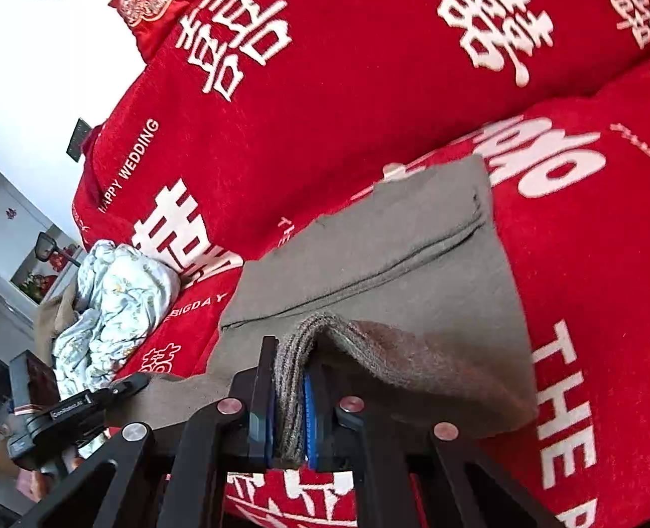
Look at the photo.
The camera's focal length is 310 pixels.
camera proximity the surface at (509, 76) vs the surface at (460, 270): The surface at (460, 270).
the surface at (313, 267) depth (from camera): 43.6 cm.
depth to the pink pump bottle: Not in view.
